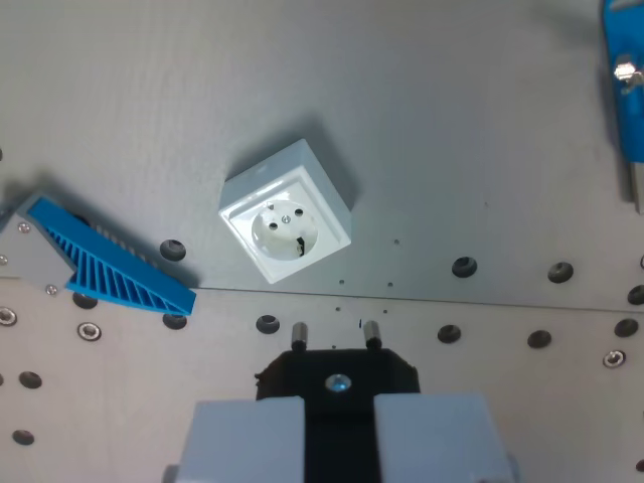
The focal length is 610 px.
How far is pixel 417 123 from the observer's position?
0.389 meters

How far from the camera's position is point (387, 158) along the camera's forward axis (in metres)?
0.400

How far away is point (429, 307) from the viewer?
460 millimetres

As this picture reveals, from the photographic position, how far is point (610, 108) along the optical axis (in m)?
0.389

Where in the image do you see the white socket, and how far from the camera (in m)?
(286, 223), 0.386 m

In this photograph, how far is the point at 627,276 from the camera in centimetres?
45.0

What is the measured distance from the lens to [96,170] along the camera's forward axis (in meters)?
0.404

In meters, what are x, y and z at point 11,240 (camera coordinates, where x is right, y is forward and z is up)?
(-0.197, 0.384, 0.004)

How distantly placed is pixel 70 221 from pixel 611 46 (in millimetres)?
356

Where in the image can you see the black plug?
(334, 373)

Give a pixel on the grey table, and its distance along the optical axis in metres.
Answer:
(443, 132), 0.393 metres

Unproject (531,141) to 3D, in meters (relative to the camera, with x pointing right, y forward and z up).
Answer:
(0.133, 0.398, 0.068)

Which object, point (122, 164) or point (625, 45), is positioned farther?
point (122, 164)

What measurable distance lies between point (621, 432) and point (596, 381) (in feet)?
0.220

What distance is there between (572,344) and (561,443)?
0.109 meters

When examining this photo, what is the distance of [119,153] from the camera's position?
397 millimetres

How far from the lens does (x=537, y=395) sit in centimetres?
50.6

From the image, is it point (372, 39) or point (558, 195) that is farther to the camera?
point (558, 195)

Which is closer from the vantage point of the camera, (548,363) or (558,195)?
(558,195)

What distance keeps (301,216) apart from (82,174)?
0.150m

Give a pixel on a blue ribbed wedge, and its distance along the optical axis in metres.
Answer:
(111, 272), 0.412 metres
